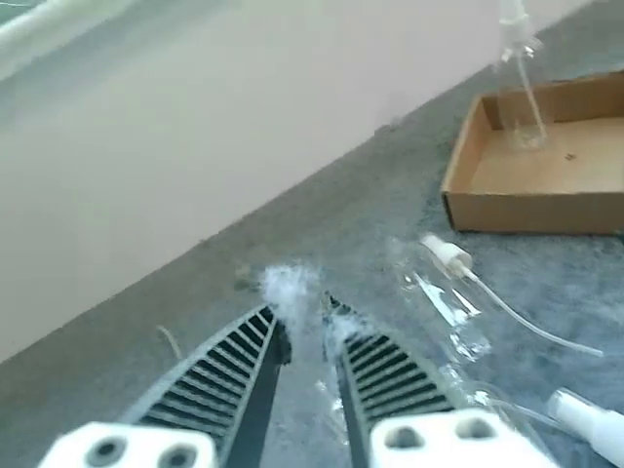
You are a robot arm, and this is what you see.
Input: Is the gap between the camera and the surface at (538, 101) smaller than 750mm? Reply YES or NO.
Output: YES
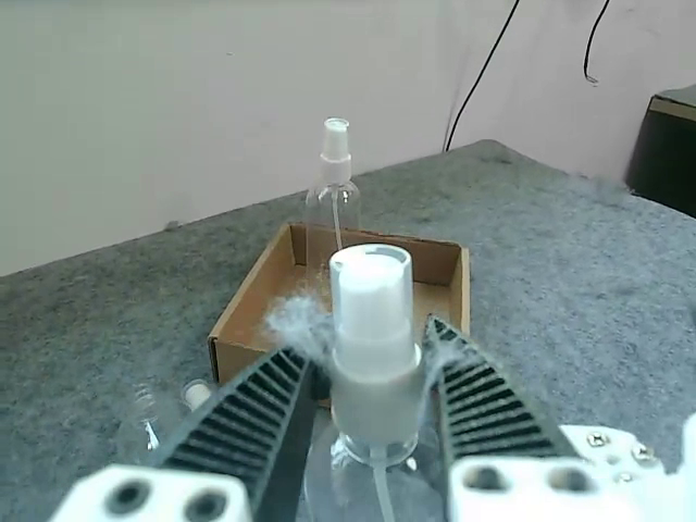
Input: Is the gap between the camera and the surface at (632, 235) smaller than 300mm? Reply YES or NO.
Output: NO
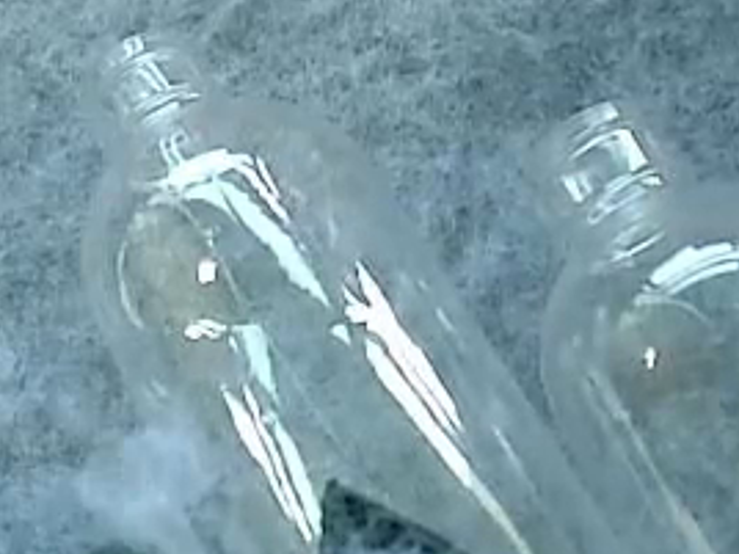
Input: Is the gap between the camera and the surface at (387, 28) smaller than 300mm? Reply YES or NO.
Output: YES
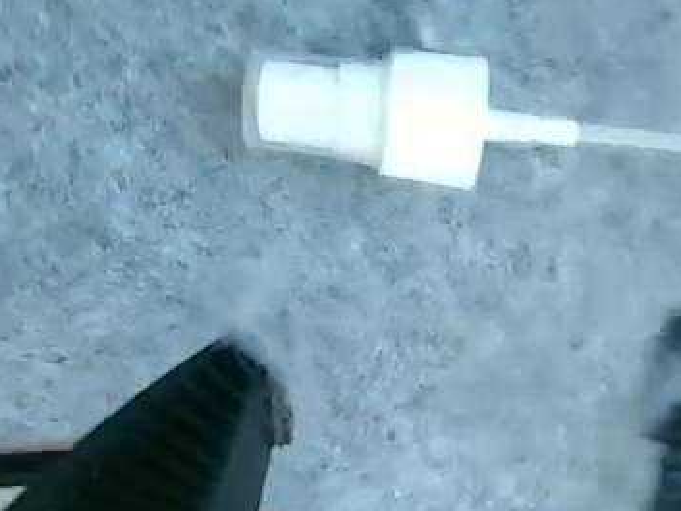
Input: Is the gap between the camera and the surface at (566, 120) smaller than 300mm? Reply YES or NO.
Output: YES
